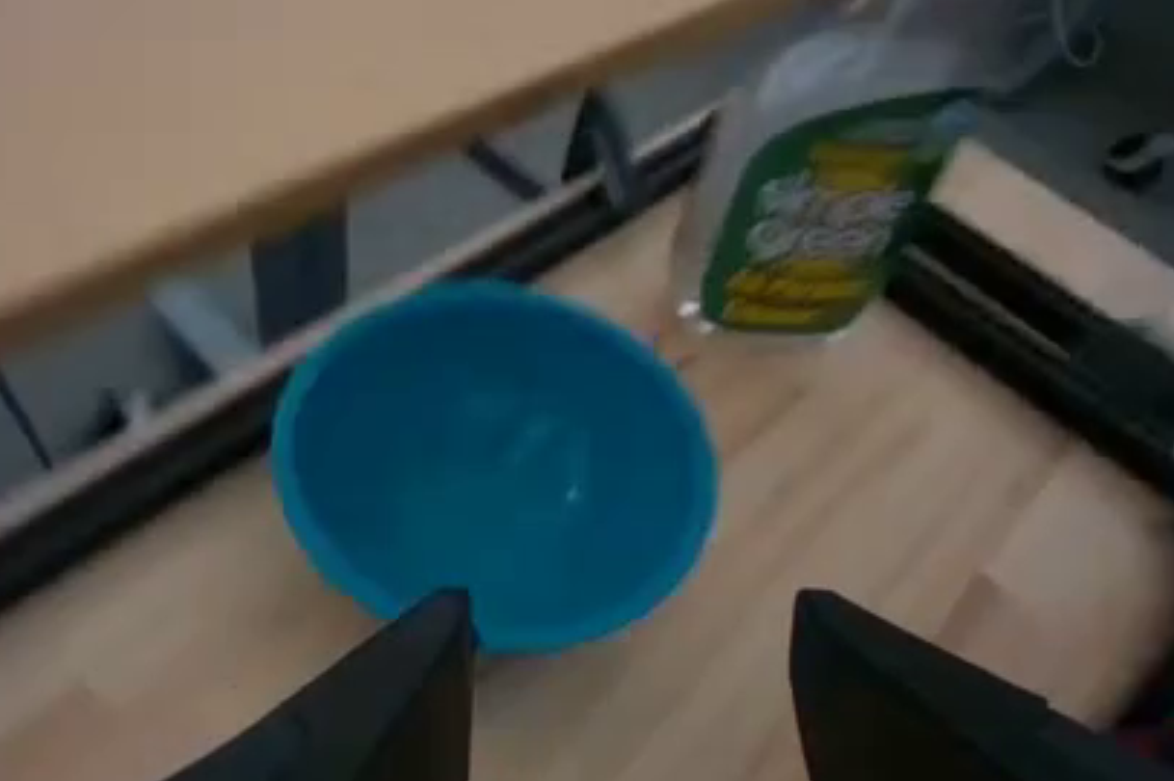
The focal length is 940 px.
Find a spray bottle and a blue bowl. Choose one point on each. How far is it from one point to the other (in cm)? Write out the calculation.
Spray bottle: pixel (822, 169), depth ≈ 39.1 cm
Blue bowl: pixel (498, 461), depth ≈ 38.4 cm
Offset in the image plane ≈ 18.2 cm
Depth offset = 39.1 − 38.4 = 0.7 cm
Total distance = √(offset in the image plane² + depth offset²) = √(18.2² + 0.7²) = 18.2 cm
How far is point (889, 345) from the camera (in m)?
0.499
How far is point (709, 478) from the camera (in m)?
0.339
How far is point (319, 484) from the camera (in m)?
0.324
